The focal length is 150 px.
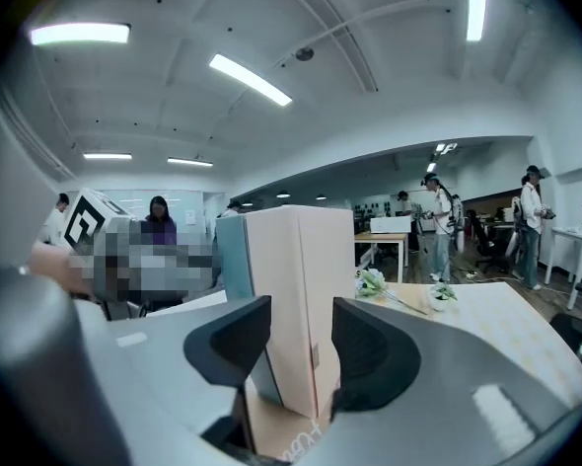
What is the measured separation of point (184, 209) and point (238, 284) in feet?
17.67

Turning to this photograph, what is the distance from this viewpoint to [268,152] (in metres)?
3.73

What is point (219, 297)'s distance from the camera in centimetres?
62.1

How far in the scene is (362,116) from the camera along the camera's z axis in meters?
2.05

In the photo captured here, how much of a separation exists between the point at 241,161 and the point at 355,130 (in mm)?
3800

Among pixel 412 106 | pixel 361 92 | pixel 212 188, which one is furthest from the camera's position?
pixel 212 188

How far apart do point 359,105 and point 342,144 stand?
2.766 feet

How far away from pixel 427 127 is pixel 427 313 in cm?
270.2

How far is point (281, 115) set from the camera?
2927 millimetres

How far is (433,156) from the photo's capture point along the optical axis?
3010 millimetres

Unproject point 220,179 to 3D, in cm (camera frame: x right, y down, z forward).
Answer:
(-258.4, -192.1, 499.4)

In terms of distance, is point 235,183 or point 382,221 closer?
point 382,221

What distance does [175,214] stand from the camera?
13.433 feet

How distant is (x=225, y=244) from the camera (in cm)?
17.3

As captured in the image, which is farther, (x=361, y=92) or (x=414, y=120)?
(x=361, y=92)

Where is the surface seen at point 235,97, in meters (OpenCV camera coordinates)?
(-1.186, -2.714, 2.281)

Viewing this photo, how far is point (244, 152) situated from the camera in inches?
175.97
